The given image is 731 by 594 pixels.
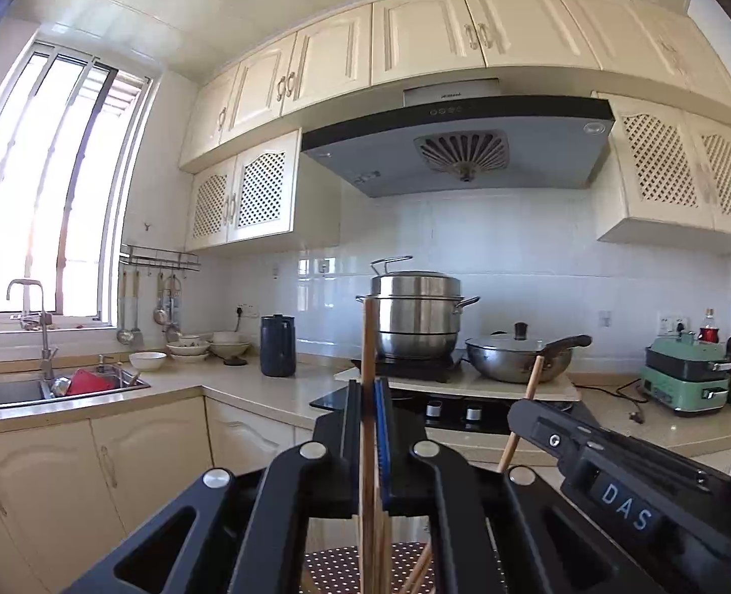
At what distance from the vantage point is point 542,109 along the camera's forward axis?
0.561 m

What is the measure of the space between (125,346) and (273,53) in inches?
59.49

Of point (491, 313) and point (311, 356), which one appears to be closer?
point (491, 313)

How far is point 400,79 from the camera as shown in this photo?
797mm

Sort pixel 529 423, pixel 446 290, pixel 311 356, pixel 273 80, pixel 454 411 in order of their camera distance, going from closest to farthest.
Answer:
pixel 529 423
pixel 454 411
pixel 446 290
pixel 273 80
pixel 311 356

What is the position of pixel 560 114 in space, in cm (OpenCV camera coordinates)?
(47.0, -44.8, 54.1)

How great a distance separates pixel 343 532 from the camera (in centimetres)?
68.7

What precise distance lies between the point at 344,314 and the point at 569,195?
1073mm

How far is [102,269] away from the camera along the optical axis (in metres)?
1.061

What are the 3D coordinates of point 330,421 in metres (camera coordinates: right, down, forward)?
(-0.011, 0.040, 0.095)

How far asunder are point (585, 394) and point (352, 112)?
4.156 ft

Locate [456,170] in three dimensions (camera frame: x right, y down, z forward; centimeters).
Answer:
(30.1, -42.2, 93.7)

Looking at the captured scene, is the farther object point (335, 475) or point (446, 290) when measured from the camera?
point (446, 290)

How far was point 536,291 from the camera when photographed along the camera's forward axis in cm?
101.5

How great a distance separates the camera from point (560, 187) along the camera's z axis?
0.965m

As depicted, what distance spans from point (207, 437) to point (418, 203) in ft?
3.991

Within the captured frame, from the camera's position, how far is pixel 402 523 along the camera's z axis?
609 mm

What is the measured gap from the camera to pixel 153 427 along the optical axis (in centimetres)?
72.5

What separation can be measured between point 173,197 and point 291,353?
3.456 ft

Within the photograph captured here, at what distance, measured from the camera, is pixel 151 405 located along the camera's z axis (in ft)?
2.409

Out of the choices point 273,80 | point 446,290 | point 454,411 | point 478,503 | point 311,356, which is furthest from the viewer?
point 311,356

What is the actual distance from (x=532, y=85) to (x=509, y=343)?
0.796m
